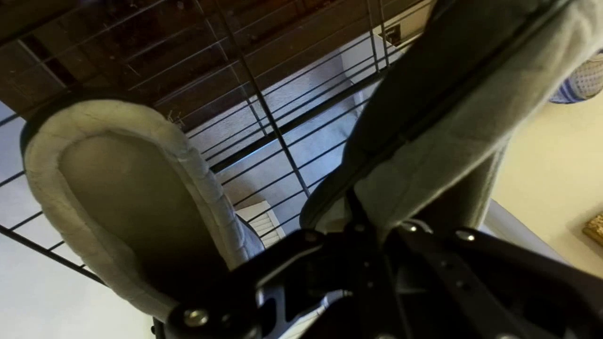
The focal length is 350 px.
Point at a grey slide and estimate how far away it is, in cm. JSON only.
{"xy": [126, 189], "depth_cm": 20.9}
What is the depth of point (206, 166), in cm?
21.0
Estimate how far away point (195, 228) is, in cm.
24.0
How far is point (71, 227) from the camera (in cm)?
19.5
